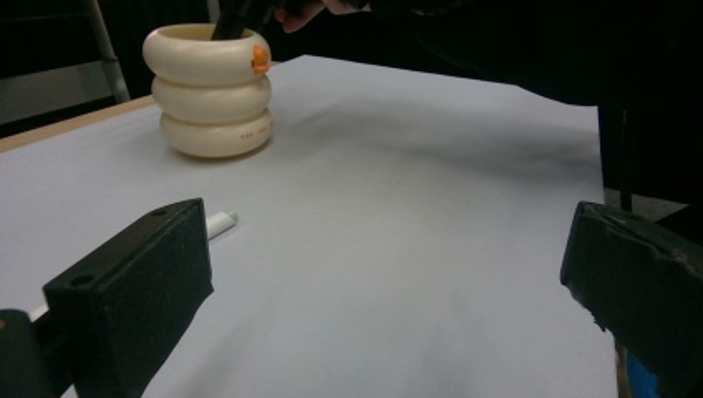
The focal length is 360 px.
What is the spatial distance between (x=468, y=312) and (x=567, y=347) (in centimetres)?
5.0

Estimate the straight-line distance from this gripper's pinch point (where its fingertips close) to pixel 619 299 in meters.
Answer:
0.06

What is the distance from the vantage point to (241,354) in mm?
173

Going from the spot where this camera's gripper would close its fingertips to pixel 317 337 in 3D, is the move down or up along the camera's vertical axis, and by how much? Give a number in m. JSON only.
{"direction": "down", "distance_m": 0.063}

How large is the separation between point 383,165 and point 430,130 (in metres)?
0.10

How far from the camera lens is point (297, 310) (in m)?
0.20

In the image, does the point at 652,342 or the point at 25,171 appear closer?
the point at 652,342

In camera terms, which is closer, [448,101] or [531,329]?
[531,329]

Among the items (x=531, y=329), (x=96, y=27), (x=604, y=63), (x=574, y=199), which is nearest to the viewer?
(x=531, y=329)

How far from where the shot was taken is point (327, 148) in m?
0.36

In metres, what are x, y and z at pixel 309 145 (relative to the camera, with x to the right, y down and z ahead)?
(-0.043, -0.056, 0.369)

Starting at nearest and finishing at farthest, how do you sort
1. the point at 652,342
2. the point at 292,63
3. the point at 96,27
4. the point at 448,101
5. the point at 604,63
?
the point at 652,342 < the point at 604,63 < the point at 448,101 < the point at 292,63 < the point at 96,27

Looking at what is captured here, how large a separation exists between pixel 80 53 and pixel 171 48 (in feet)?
5.53

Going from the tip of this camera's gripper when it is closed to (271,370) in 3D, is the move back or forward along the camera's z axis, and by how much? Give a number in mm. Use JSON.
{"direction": "forward", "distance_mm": 53}

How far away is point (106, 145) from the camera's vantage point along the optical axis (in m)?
0.36

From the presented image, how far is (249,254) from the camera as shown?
23.3 centimetres

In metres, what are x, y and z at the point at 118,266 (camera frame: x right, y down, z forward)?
(-0.039, 0.011, 0.060)

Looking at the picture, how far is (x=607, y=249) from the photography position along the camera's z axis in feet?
0.25

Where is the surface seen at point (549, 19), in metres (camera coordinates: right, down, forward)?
(0.153, -0.139, 0.275)

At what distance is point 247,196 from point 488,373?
0.685ft

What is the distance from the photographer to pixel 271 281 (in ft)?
0.70

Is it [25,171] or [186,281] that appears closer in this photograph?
[186,281]

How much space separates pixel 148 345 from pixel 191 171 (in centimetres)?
28.1

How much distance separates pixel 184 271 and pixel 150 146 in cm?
33.4

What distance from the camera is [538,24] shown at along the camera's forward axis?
0.28m

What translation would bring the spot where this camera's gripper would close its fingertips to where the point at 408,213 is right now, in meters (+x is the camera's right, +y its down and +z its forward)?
(0.034, 0.003, 0.162)

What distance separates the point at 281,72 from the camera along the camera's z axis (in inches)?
23.65
